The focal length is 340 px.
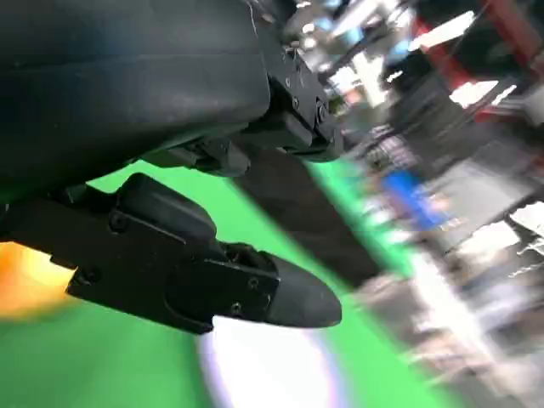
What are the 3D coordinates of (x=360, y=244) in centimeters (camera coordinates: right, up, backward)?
(27.3, -12.7, -108.8)

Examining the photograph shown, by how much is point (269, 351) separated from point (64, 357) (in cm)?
20.1

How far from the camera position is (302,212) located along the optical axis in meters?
1.09

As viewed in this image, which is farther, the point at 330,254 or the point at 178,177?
the point at 330,254

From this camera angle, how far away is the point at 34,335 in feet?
0.64

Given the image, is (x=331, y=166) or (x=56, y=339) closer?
(x=56, y=339)

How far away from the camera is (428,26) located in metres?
3.81

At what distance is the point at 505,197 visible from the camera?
1319 millimetres

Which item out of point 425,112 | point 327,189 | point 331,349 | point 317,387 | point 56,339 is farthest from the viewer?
point 425,112

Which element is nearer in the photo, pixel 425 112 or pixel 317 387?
pixel 317 387

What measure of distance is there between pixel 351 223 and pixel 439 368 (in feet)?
5.39

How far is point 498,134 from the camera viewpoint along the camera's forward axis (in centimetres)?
210.8

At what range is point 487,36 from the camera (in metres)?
3.74

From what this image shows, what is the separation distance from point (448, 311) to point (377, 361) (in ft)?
3.08

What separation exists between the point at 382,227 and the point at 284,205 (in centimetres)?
34.8

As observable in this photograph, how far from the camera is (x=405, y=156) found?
2364mm

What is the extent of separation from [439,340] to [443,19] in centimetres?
382.6

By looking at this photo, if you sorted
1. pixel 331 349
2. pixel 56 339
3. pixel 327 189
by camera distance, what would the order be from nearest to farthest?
1. pixel 56 339
2. pixel 331 349
3. pixel 327 189

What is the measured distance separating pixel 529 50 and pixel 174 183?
4.17 m

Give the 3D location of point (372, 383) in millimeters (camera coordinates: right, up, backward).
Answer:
(142, -264, -490)

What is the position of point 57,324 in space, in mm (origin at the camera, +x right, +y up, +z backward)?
(-139, -76, -210)

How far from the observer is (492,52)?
376.6 centimetres

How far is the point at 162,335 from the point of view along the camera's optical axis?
267 mm
